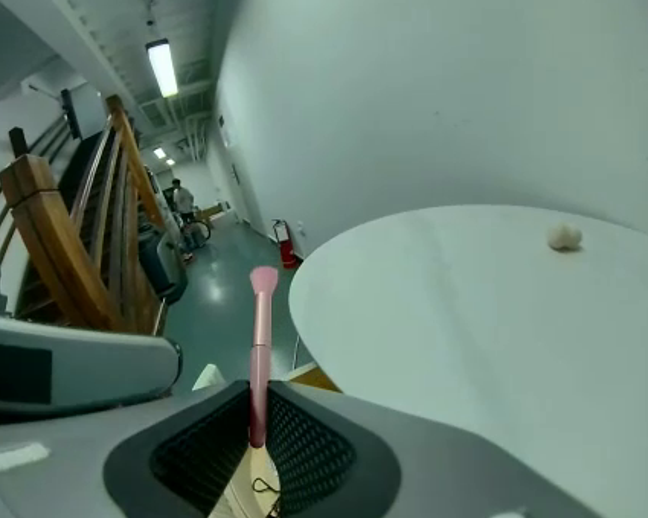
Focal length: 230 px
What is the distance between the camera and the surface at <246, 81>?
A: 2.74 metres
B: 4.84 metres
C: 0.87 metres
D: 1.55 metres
D
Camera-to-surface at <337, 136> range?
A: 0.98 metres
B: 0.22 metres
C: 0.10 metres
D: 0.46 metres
A
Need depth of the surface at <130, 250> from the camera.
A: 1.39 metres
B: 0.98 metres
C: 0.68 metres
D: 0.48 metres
A
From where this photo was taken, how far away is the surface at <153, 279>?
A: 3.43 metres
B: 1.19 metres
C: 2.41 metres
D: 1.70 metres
D
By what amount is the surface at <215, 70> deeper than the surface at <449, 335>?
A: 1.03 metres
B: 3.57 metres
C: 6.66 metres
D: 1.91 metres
D
